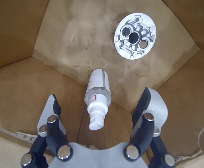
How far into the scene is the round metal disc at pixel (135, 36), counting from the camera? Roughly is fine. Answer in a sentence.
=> The round metal disc at pixel (135, 36) appears at a camera distance of 164 mm.
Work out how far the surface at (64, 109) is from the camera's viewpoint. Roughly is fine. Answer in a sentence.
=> From where the picture was taken, the surface at (64, 109) is about 147 mm away.
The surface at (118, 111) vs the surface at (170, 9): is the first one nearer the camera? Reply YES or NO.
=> NO
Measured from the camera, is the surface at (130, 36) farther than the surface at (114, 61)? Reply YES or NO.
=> NO
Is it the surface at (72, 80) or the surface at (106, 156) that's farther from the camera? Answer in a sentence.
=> Looking at the surface at (72, 80) and the surface at (106, 156), the one further back is the surface at (72, 80).
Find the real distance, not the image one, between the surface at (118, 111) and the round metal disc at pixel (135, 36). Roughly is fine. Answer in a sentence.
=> The estimated distance from the round metal disc at pixel (135, 36) to the surface at (118, 111) is 174 mm.
